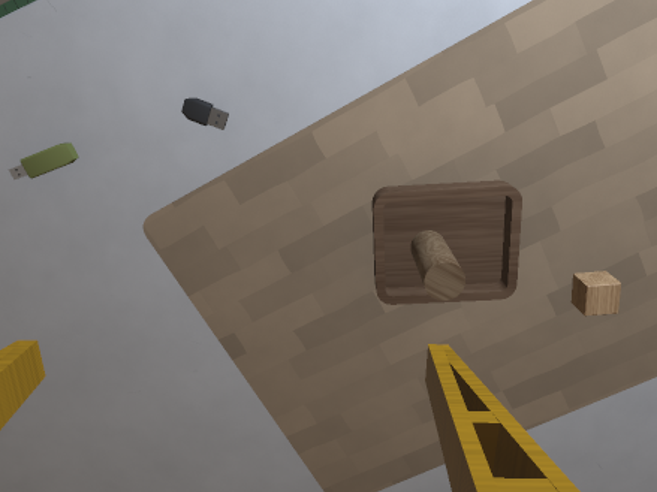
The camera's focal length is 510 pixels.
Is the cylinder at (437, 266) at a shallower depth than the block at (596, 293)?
yes

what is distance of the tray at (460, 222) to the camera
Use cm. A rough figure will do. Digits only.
38

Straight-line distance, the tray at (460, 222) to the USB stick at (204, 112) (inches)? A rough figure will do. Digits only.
8

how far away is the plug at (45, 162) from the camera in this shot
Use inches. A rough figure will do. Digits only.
14

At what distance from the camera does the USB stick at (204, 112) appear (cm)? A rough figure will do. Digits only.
35

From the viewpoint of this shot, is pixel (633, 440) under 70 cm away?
yes

